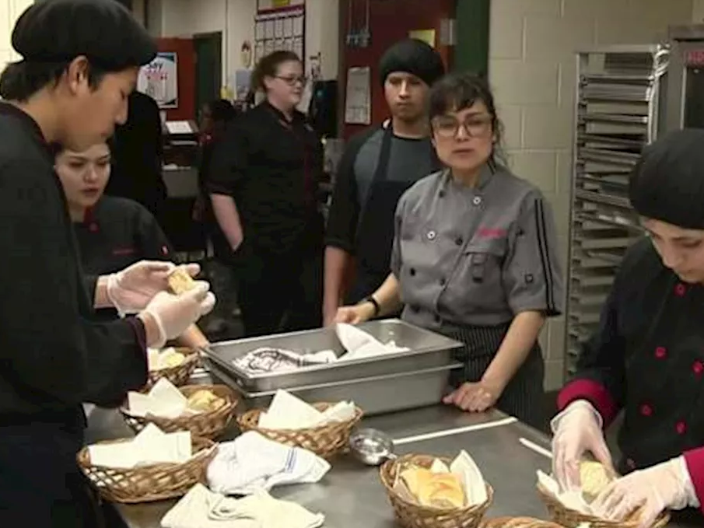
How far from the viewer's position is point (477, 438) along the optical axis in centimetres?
205

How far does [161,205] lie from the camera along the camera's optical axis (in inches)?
222

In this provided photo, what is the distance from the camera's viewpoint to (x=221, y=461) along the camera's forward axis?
70.6 inches

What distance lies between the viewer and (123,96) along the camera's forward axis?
5.96ft

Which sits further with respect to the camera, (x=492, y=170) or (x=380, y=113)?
(x=380, y=113)

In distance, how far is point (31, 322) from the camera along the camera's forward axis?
1631 millimetres

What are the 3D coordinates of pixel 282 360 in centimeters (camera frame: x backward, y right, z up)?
(-225, -15, -20)

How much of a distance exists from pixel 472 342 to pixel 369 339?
275mm

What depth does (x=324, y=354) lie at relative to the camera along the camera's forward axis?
229 centimetres

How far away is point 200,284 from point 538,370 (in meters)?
0.88

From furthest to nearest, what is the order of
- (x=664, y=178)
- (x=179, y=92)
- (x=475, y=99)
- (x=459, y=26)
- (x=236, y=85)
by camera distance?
(x=179, y=92) > (x=236, y=85) > (x=459, y=26) > (x=475, y=99) > (x=664, y=178)

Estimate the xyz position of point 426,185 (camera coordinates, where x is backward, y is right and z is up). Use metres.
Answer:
(-2.63, 0.19, 0.20)

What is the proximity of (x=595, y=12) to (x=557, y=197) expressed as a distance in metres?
0.77

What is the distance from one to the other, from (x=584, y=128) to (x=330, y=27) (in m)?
2.10

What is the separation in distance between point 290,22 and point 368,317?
403cm

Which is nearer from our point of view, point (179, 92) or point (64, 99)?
point (64, 99)

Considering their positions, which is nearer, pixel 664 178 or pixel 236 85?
pixel 664 178

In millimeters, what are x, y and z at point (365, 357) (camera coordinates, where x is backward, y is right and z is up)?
(-2158, 27, -190)

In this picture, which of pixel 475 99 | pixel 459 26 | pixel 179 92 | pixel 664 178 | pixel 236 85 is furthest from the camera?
pixel 179 92

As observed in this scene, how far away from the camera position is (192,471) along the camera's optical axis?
174 cm

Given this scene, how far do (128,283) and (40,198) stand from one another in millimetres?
634

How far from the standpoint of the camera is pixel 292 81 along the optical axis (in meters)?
4.17

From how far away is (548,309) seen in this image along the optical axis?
2.40m
